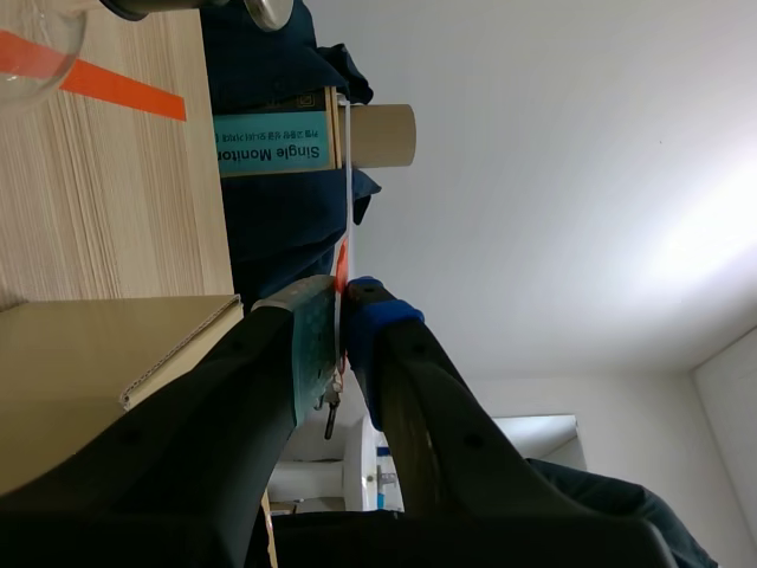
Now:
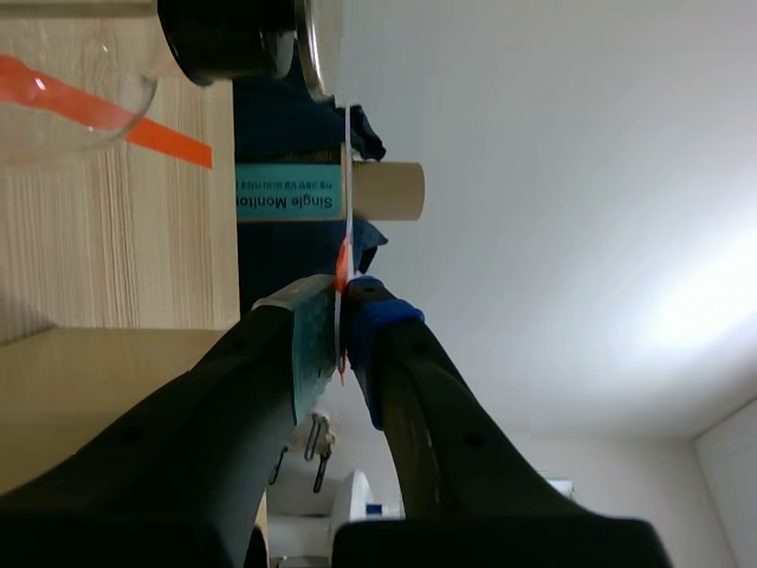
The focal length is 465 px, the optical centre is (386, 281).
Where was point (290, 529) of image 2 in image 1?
[304, 474]
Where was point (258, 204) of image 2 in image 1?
[242, 157]
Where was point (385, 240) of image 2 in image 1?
[378, 188]
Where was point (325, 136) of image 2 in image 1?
[307, 79]
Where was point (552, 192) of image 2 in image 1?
[551, 128]
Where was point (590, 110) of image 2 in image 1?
[590, 36]
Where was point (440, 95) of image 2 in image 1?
[429, 28]
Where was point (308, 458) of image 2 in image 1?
[317, 407]
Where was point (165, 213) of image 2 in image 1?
[137, 172]
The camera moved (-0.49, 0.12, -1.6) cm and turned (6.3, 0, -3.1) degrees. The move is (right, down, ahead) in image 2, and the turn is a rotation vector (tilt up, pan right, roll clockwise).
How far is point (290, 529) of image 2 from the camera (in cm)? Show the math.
Same point in image 1: (304, 474)
Lens distortion: small
With the camera's turn undone = (304, 474) rotated by (-6.3, 0, 3.1) degrees = (287, 532)
Disparity in x = 287 − 290 = -3 px, too small to triangulate
Estimated depth ≈ 214.6 cm
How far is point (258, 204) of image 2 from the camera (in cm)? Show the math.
Same point in image 1: (242, 157)
Lens distortion: small
With the camera's turn undone = (242, 157) rotated by (-6.3, 0, 3.1) degrees = (251, 203)
Disparity in x = 251 − 258 = -7 px, too small to triangulate
Estimated depth ≈ 55.5 cm
